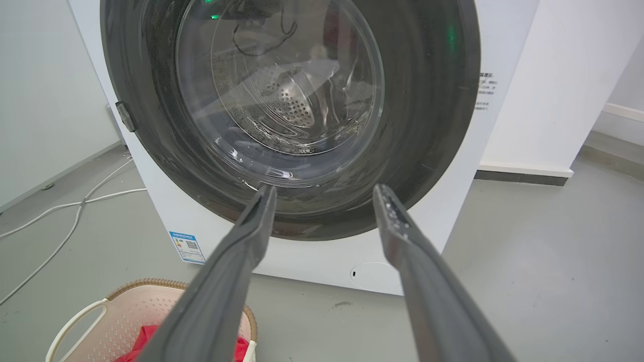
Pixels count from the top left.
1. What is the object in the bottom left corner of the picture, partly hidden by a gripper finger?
A laundry basket
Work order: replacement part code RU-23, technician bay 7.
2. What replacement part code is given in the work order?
The replacement part code is RU-23.
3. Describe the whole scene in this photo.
A white front-loading washing machine with a dark-rimmed round door stands on a smooth grey floor, with pale surfaces on either side. Two grey gripper fingers reach in from the bottom of the view, and a light-coloured basket holding something red sits at the lower left. White cables run across the floor on the left.
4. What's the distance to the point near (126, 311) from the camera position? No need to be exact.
46 cm
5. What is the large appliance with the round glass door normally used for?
It is normally used for washing clothes and other laundry.
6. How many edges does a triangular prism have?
A triangular prism has nine edges.
